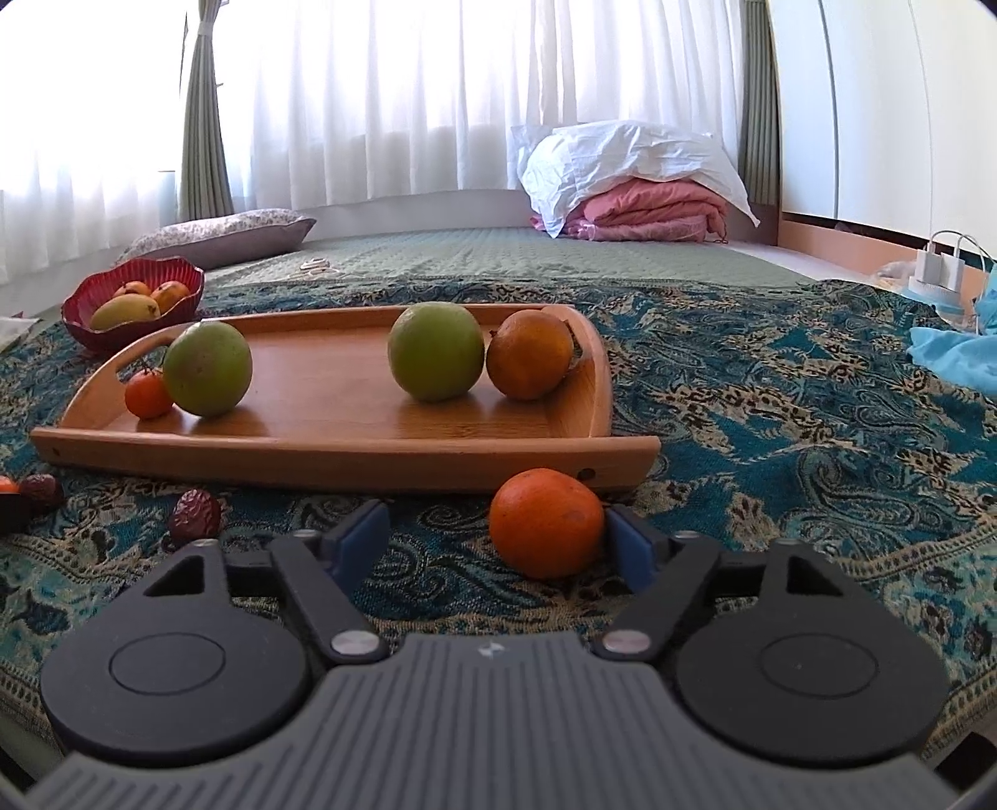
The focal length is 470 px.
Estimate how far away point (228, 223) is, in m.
1.213
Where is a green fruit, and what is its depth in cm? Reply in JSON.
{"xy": [434, 341], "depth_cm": 24.9}
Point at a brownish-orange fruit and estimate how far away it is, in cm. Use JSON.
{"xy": [545, 518], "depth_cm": 14.2}
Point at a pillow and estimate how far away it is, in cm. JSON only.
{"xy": [268, 232], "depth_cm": 124.4}
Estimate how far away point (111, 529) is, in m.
0.158
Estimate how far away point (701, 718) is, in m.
0.040
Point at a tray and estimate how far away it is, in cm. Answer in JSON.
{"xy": [323, 417], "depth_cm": 25.4}
